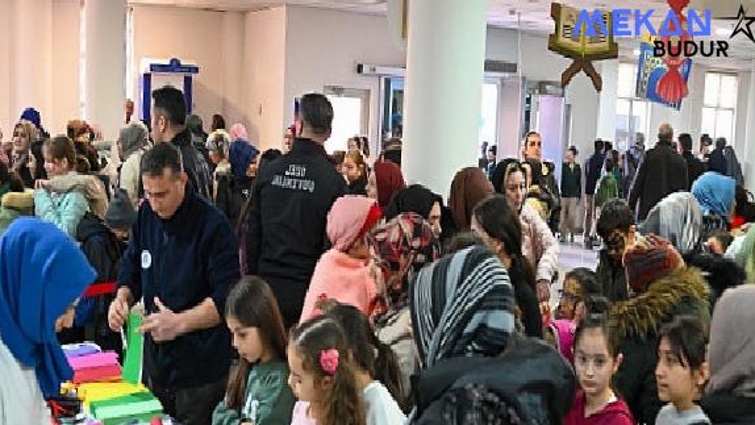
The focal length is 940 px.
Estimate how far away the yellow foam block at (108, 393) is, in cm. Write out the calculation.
Edge pixels: (81, 399), (141, 384)
Physical span ~ 24.0 cm
Apparent span = sqrt((141 - 81)**2 + (399 - 384)**2) = 62 px
Distance from the camera = focal length * physical span / apparent span = 940 * 24.0 / 62 = 363.9 cm
